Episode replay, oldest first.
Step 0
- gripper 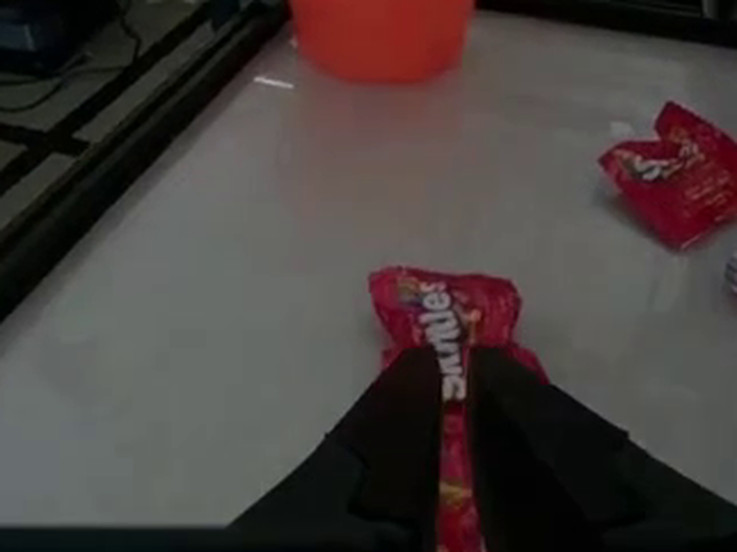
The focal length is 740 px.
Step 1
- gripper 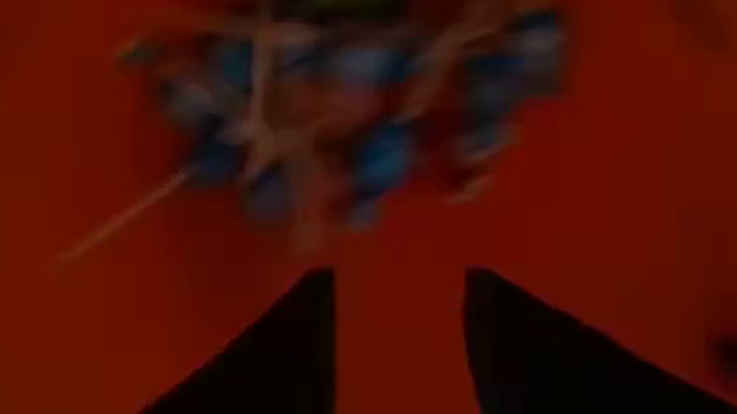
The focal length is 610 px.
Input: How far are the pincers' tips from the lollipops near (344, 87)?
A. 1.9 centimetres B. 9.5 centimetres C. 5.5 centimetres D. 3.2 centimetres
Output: B
